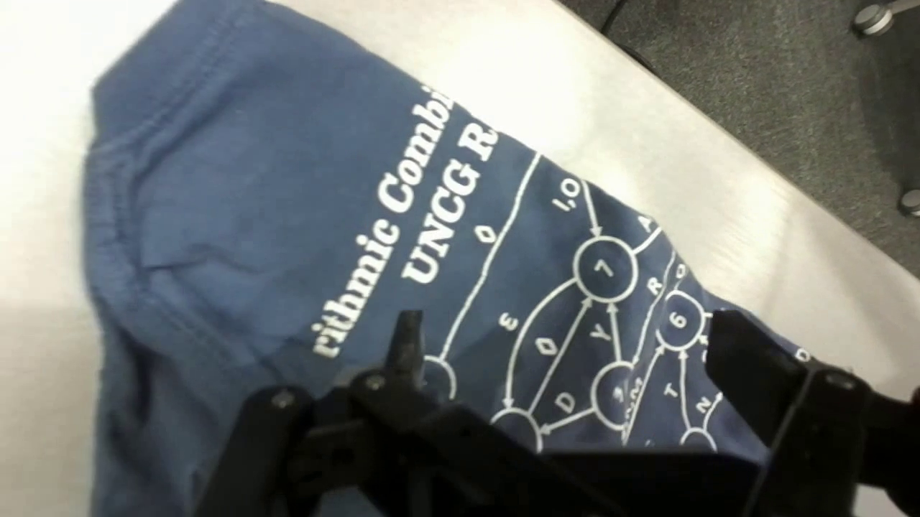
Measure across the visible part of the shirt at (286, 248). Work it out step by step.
Real size ≈ 20.7 cm
Edge pixels: (84, 267), (647, 215)
Size in the image = √((647 - 84)² + (267 - 215)²) = 565 px
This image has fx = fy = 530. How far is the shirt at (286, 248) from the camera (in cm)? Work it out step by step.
Depth = focal length · real size / size in the image = 530 · 20.7 / 565 = 19.4 cm
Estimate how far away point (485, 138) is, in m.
0.211
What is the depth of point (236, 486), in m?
0.084
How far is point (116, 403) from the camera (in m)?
0.182
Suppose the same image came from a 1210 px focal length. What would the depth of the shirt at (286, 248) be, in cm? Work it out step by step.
Depth = focal length · real size / size in the image = 1210 · 20.7 / 565 = 44.3 cm
